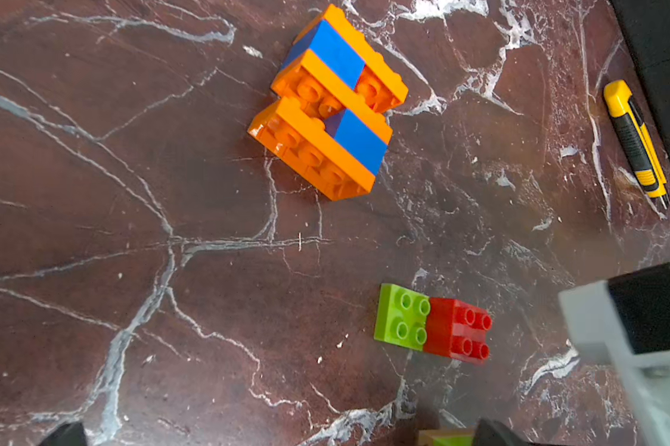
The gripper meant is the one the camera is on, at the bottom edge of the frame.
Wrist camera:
Distance from the fingertips to the red square at (459, 331): 18 centimetres.
For the fingers to line up with the orange-and-blue lego block, the hand should shift 3 centimetres right.
The depth at the orange-and-blue lego block is 21 centimetres.
Relative to the end effector, the lime-green square at (402, 317) falls on the right.
